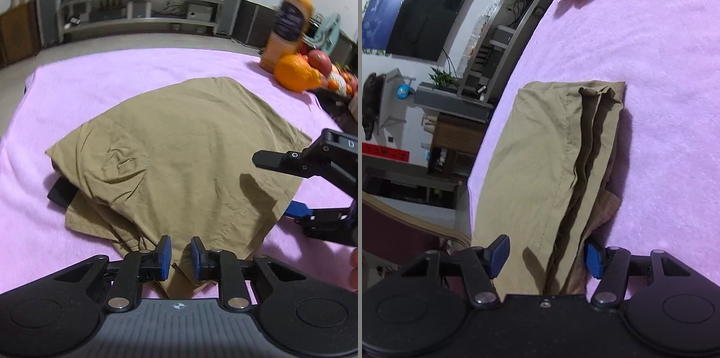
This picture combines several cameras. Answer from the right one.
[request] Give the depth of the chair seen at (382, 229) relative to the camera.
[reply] It's 47.3 cm away.
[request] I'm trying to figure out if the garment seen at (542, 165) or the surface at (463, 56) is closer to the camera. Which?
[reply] The nearer one is the garment seen at (542, 165).
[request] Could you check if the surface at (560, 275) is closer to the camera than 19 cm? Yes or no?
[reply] Yes.
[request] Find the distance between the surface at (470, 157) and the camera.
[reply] About 235.5 cm.
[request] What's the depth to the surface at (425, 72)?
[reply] 181.7 cm.
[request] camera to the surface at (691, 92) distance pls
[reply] Around 9.1 cm.
